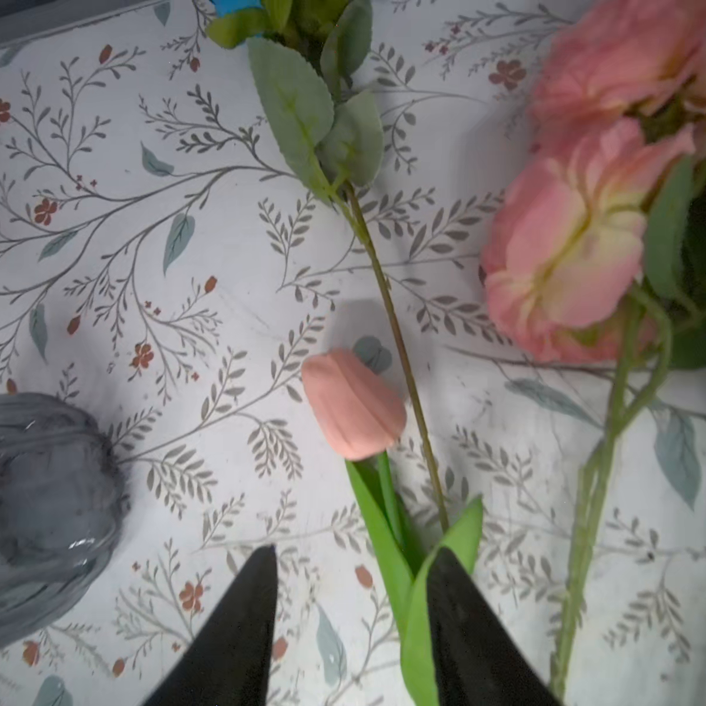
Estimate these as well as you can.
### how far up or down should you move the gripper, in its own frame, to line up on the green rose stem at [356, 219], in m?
0.05m up

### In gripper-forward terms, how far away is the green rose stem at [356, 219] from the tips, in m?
0.12m

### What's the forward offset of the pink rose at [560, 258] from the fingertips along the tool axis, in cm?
6cm

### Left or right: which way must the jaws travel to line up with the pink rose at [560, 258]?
right

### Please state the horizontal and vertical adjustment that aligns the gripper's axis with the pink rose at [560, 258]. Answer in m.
0.07m right, 0.05m up

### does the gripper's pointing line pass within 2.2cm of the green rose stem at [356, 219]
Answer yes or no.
no

